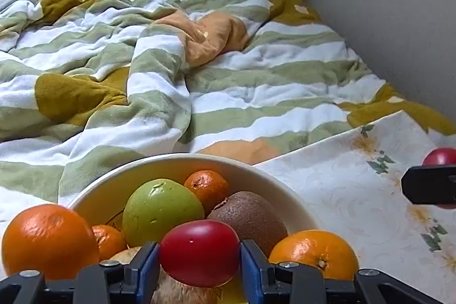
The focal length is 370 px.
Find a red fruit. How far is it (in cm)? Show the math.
Location: (199, 252)
Endpoints: (199, 220), (199, 287)
Apparent size = 287 - 220 = 67 px
Physical size ≈ 2.7 cm
Depth = focal length · physical size / apparent size = 370 · 2.7 / 67 = 14.9 cm
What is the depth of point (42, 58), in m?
0.71
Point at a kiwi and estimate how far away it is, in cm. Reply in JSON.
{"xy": [248, 213], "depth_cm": 23.4}
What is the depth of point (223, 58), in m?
0.77
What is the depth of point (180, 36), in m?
0.71
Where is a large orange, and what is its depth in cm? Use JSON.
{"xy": [49, 239], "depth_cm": 17.0}
